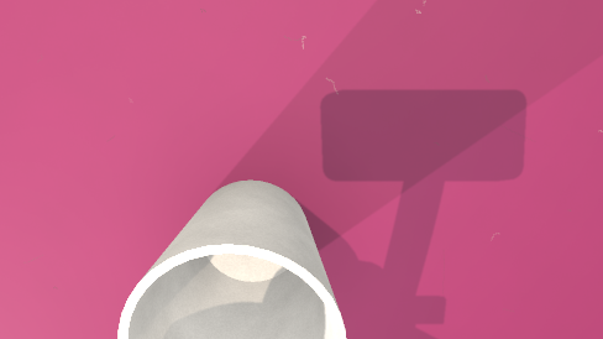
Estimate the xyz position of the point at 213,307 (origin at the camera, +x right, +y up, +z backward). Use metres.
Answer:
(-0.036, -0.056, -0.249)

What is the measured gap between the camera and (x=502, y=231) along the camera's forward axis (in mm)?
268

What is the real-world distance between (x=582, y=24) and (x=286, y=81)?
0.12m

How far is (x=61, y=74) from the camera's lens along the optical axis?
24.5 cm

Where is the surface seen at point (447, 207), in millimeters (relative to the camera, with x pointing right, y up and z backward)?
(63, -16, -265)

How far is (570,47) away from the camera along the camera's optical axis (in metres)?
0.24

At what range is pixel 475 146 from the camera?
10.07 inches

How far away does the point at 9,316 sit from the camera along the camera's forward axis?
0.28 meters

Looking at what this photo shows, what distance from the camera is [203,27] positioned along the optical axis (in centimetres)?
23.9

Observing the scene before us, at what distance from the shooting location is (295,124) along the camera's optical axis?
252 mm

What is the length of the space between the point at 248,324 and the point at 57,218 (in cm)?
9.7

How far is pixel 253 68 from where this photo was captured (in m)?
0.24

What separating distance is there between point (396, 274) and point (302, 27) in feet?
0.38

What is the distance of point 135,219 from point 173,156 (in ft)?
0.11
